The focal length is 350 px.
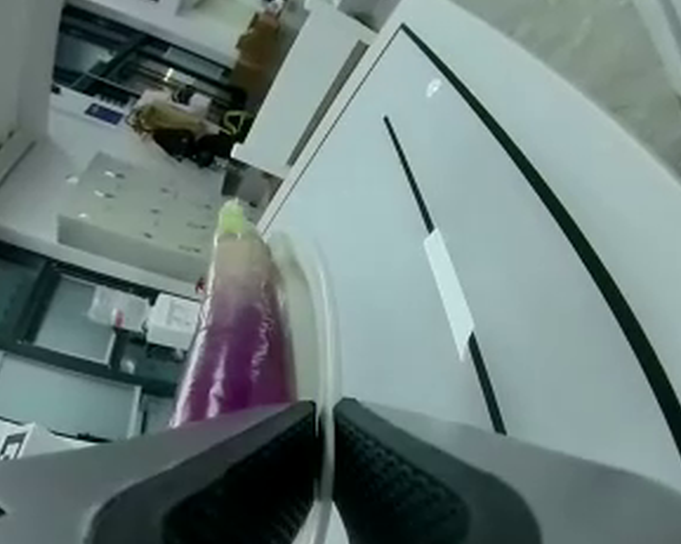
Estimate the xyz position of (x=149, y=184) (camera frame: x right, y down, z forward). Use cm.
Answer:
(-167.6, -74.2, 281.1)

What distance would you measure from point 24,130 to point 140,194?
1.553 meters

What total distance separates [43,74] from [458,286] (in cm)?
382.9

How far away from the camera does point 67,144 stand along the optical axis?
284.4cm

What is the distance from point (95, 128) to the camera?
309.8 centimetres

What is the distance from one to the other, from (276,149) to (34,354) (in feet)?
9.237

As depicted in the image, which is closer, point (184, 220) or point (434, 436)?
point (434, 436)

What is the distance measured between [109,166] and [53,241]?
2.654ft

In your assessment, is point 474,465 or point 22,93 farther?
point 22,93

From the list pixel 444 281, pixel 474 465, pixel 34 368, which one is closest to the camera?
pixel 474 465

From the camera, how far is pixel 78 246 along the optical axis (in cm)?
246.7

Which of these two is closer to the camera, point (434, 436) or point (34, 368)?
point (434, 436)

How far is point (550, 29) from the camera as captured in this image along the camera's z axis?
3.250ft

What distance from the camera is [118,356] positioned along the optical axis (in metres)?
2.578

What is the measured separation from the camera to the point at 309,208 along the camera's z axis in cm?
44.8

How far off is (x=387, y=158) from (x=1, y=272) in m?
3.481

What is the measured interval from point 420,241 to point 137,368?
9.912 feet

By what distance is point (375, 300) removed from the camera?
0.954 ft

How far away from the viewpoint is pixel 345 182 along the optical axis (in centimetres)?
38.3

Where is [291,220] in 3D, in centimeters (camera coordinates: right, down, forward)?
(-6.9, -7.2, 49.0)

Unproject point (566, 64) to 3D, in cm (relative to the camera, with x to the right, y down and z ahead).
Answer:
(74.3, -64.9, 93.0)

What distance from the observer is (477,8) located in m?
1.334

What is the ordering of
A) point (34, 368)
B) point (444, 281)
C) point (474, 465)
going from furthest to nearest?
point (34, 368)
point (444, 281)
point (474, 465)
